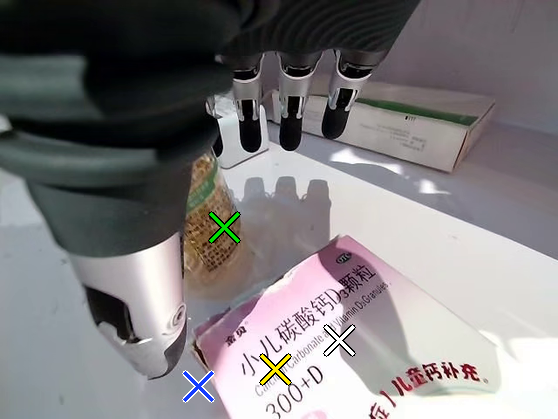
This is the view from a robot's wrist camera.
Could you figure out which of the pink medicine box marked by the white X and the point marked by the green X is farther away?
The point marked by the green X.
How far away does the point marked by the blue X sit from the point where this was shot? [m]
0.102 meters.
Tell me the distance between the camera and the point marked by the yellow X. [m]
0.078 meters.
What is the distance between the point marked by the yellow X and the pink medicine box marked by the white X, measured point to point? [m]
0.021 meters.
